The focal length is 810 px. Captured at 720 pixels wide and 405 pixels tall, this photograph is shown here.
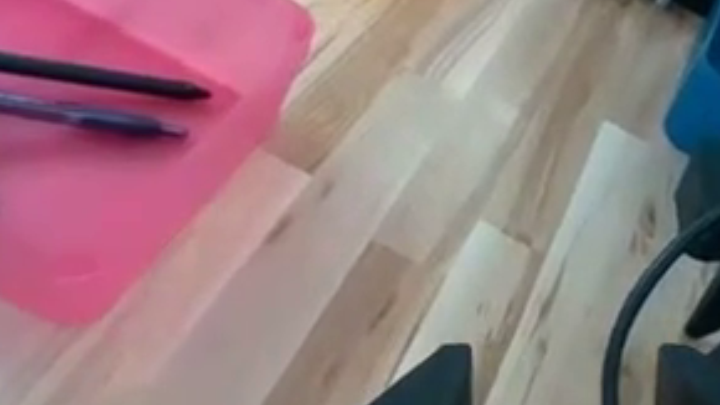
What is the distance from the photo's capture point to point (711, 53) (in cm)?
63.1

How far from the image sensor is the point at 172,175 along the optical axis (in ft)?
1.38

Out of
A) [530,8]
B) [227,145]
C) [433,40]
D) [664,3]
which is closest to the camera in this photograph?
[227,145]

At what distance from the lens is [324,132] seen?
0.47 m

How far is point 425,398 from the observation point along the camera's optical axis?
3.38 inches

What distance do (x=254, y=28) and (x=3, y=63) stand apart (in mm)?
119

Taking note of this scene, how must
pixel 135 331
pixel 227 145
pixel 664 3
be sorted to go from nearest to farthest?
pixel 135 331 → pixel 227 145 → pixel 664 3

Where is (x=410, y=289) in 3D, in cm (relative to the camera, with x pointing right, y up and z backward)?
(2.7, -4.4, -41.1)

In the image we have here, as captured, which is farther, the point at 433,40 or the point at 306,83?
the point at 433,40

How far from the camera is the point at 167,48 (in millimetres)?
475

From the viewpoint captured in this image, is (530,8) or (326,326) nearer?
(326,326)

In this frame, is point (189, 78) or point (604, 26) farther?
point (604, 26)

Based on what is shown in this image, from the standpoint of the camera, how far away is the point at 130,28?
0.48 meters

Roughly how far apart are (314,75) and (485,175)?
0.12 m

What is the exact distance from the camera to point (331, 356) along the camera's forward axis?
1.233 feet

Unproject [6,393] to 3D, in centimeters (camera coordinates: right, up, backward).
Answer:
(-13.4, -7.5, -33.5)

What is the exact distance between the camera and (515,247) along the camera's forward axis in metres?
0.45

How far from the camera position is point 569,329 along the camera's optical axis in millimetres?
417

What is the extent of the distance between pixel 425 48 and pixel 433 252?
170mm

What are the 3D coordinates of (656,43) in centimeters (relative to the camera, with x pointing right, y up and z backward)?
(23.9, 12.9, -62.4)

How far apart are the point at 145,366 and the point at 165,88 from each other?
0.521 ft

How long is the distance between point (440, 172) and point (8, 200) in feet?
0.71
